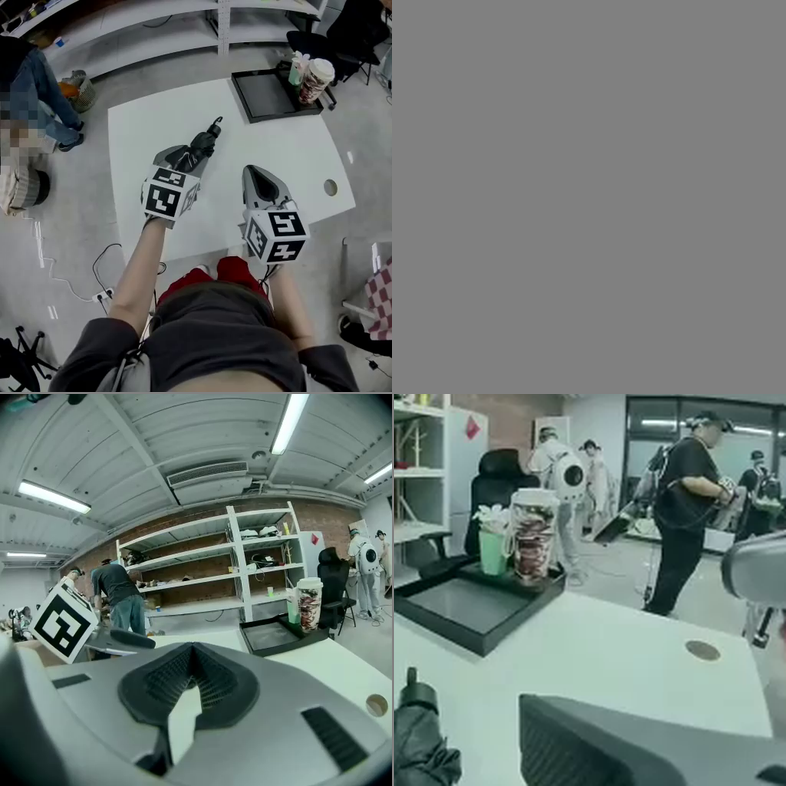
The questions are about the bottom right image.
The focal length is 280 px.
<question>Okay, the spot at pixel 626,402 versus the spot at pixel 542,659: which one's closer to the camera?</question>
<answer>The spot at pixel 542,659.</answer>
<question>Okay, the spot at pixel 423,711 versus the spot at pixel 640,451: which one's closer to the camera?</question>
<answer>The spot at pixel 423,711.</answer>
<question>Okay, the spot at pixel 490,468 versus the spot at pixel 659,430: which one's closer to the camera?</question>
<answer>The spot at pixel 490,468.</answer>
<question>What's the distance to the spot at pixel 462,684 from the camera position in m?</question>
<answer>Roughly 0.31 m.</answer>
